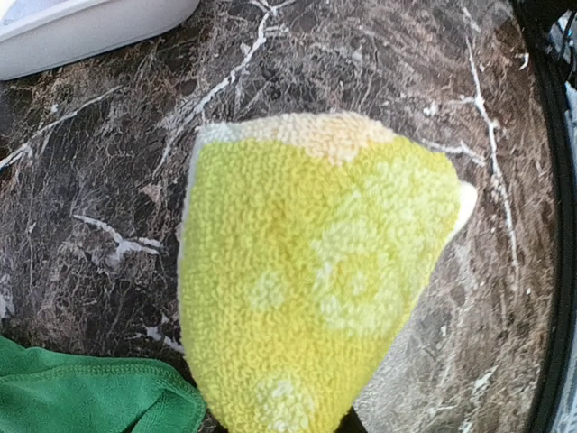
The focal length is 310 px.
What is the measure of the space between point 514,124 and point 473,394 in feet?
0.863

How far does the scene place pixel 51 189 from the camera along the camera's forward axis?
0.601 feet

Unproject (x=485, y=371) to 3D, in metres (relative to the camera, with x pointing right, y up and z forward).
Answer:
(0.164, -0.123, 0.190)

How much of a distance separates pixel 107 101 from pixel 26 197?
0.320ft

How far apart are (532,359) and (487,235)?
0.130m

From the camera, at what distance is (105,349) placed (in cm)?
16.6

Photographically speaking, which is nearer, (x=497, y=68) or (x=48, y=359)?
(x=48, y=359)

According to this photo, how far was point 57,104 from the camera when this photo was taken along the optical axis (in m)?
0.198

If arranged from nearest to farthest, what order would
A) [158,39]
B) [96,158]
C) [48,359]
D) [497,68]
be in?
[48,359]
[96,158]
[158,39]
[497,68]

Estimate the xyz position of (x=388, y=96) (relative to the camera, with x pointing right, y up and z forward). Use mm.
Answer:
(89, 100, 232)

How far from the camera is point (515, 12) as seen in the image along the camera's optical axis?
1.043ft

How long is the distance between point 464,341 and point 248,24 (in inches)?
12.38

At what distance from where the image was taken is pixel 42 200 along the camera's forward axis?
7.12 inches

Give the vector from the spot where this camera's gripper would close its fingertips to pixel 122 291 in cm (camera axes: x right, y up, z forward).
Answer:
(-10.4, 0.7, 8.3)

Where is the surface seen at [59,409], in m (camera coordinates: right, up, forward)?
(-0.139, -0.120, 0.132)

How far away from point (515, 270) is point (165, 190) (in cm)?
28.6

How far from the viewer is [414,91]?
23.8 cm

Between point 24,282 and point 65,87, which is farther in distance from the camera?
point 65,87

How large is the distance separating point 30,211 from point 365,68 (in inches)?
11.50

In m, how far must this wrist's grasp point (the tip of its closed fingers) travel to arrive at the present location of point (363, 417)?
0.128

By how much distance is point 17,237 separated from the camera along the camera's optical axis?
17.2 centimetres

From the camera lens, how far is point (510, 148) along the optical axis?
24.1cm

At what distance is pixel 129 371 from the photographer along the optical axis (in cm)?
15.1

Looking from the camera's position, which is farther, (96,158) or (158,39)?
(158,39)

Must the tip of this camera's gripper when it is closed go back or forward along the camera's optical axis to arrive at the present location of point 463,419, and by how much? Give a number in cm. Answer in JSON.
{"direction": "back", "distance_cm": 4.0}

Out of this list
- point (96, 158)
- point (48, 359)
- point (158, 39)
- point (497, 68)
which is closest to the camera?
point (48, 359)

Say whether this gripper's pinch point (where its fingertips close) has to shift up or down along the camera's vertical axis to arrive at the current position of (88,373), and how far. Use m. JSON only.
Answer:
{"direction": "down", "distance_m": 0.040}
